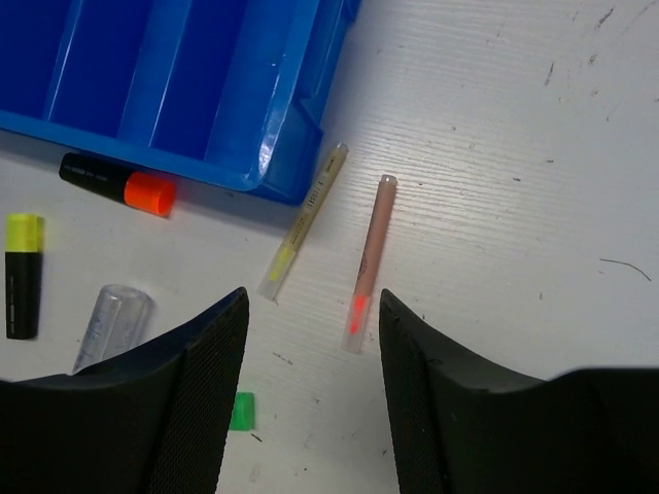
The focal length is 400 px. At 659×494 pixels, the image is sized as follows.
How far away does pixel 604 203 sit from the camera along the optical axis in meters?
0.238

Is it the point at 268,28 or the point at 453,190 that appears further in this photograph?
the point at 268,28

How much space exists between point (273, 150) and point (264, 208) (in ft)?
0.309

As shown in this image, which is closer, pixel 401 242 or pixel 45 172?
pixel 401 242

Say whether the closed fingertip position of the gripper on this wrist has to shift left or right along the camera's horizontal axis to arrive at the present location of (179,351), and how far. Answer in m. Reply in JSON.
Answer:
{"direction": "left", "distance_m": 0.026}

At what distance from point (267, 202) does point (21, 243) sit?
0.704ft

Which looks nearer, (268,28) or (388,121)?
(388,121)

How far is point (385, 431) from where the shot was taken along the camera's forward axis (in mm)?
264

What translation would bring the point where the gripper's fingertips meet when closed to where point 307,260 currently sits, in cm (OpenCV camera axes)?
(-0.9, -1.1, 13.2)

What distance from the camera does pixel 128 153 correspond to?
222 millimetres

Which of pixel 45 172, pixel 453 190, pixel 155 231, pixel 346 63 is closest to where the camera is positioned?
pixel 453 190

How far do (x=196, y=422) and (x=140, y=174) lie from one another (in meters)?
0.261

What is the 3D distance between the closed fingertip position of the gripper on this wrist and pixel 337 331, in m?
0.131

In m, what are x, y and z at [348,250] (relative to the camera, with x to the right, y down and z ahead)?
(0.013, -0.002, 0.275)

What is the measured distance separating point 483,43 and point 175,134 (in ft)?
0.684

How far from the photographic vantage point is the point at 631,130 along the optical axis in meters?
0.236

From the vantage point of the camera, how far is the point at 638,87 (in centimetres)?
23.6

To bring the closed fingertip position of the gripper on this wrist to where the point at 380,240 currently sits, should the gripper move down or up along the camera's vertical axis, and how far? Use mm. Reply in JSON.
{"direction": "up", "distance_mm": 25}

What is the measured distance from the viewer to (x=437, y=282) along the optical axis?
0.852 feet

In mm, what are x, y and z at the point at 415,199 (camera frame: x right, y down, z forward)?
(56, -35, 265)

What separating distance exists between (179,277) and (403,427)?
0.811 ft

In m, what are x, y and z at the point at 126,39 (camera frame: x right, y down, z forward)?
(-0.155, -0.163, 0.304)

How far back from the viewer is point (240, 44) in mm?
297

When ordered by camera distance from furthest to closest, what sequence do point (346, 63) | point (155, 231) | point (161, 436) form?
point (155, 231) → point (346, 63) → point (161, 436)

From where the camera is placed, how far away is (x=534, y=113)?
0.249 meters

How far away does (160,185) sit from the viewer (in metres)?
0.299

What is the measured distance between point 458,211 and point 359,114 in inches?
3.71
